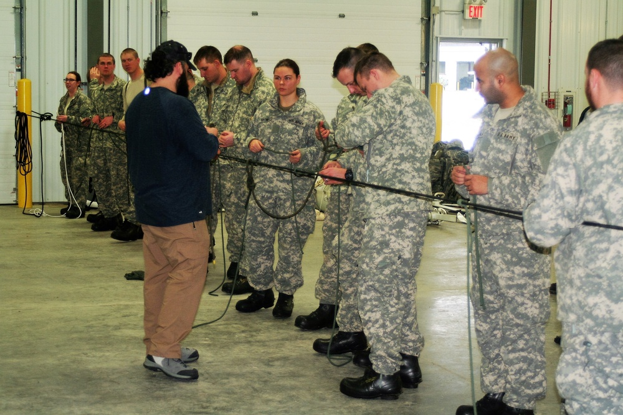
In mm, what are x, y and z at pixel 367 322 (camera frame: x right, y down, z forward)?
(280, 572, 3520)

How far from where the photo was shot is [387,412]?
3.45 meters

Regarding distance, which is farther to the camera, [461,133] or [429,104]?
[461,133]

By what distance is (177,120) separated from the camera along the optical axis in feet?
11.9

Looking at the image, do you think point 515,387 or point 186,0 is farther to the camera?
point 186,0

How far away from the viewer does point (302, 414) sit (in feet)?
11.2

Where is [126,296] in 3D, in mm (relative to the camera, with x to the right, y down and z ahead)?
(-1482, 715, 5684)

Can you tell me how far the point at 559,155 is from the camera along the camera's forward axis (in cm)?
230

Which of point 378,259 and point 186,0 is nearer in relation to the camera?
point 378,259

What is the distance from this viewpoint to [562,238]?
2350mm

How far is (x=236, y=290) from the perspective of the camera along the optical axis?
579 centimetres

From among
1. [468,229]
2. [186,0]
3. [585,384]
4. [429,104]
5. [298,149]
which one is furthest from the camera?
[186,0]

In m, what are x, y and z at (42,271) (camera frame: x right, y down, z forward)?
(-2.50, 0.60, 6.60)

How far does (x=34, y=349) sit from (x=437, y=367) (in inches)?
95.6

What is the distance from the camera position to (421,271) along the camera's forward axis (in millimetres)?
6879

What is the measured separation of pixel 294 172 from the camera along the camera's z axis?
15.2 ft

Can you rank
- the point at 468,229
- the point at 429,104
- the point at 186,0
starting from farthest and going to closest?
the point at 186,0 → the point at 429,104 → the point at 468,229

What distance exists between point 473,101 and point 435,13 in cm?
186

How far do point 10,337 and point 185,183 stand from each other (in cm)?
178

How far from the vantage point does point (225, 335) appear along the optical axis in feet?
15.4

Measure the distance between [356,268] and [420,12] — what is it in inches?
350

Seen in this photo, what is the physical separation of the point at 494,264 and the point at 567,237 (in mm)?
833

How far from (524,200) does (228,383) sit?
6.00ft
